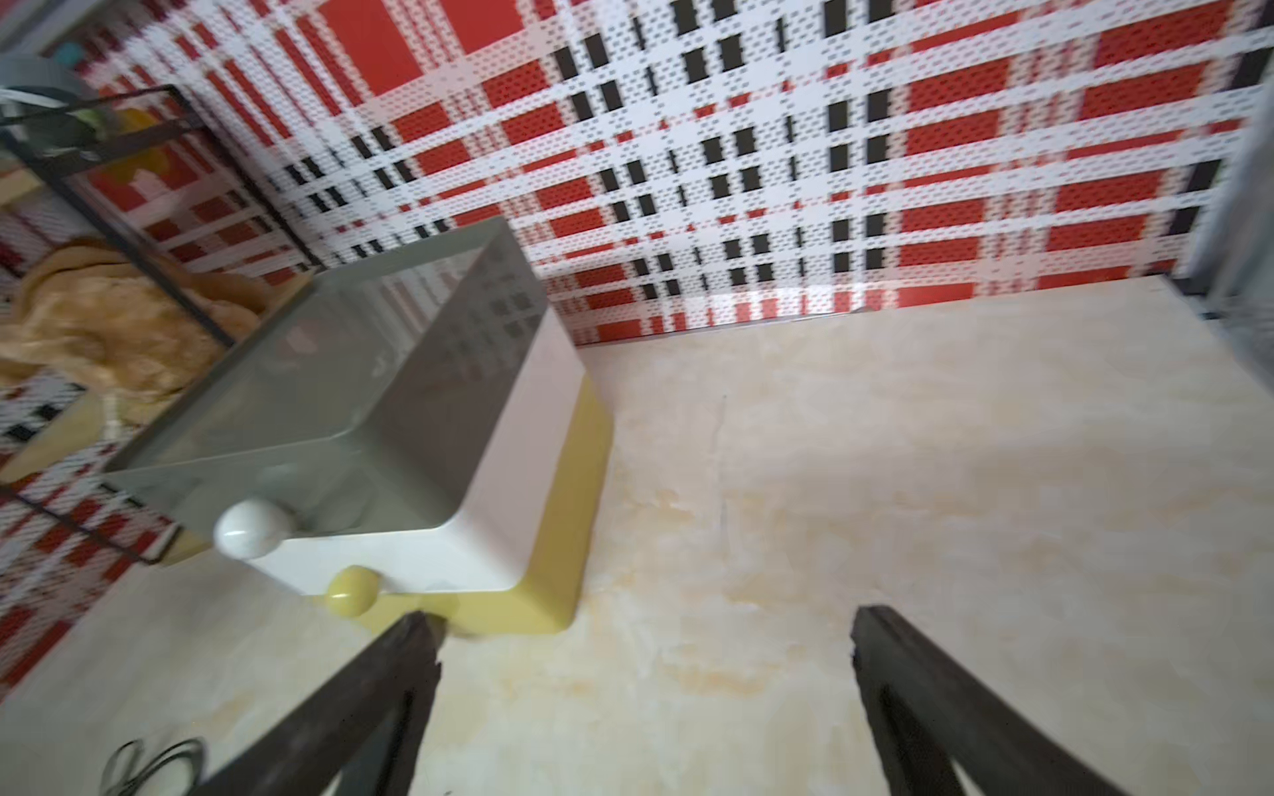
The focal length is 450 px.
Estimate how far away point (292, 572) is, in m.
0.294
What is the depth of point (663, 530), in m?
0.360
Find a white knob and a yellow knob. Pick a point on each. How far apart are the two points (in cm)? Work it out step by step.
White knob: at (254, 526), depth ≈ 22.6 cm
Yellow knob: at (355, 584), depth ≈ 27.2 cm
Offset in the image plane ≈ 5.1 cm
Depth offset = 27.2 - 22.6 = 4.6 cm
Total distance = √(offset in the image plane² + depth offset²) = √(5.1² + 4.6²) = 6.9 cm
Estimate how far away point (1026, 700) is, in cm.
22.8
